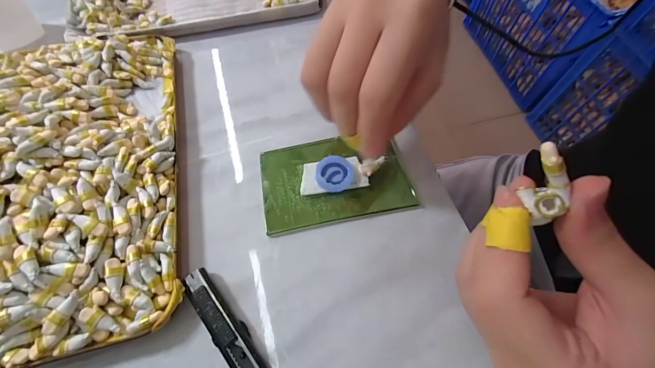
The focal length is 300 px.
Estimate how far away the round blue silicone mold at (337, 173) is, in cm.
21.3
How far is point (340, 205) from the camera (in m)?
0.213
